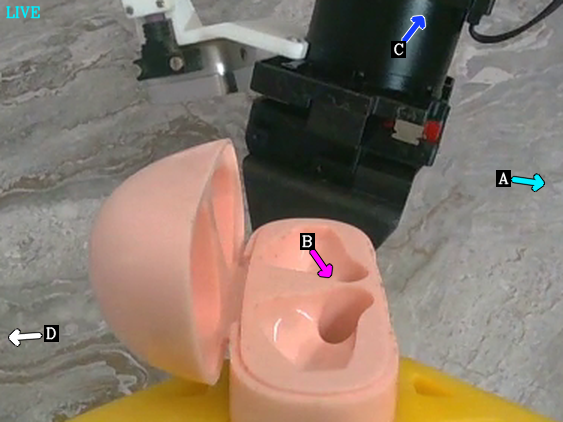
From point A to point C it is 195 mm.
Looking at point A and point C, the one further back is point A.
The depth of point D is 269 mm.
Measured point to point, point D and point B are 221 mm apart.
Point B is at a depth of 95 mm.
